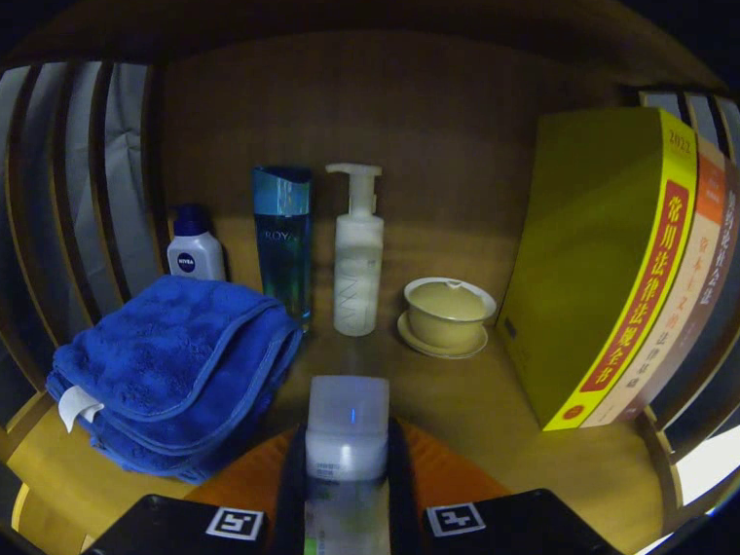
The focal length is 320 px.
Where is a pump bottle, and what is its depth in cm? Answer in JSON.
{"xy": [357, 253], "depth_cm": 27.8}
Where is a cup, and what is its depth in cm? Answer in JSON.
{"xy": [447, 315], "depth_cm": 25.5}
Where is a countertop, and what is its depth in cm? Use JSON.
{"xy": [496, 419], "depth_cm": 21.8}
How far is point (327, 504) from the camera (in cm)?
9.7
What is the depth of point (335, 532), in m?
0.093
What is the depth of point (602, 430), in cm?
18.7
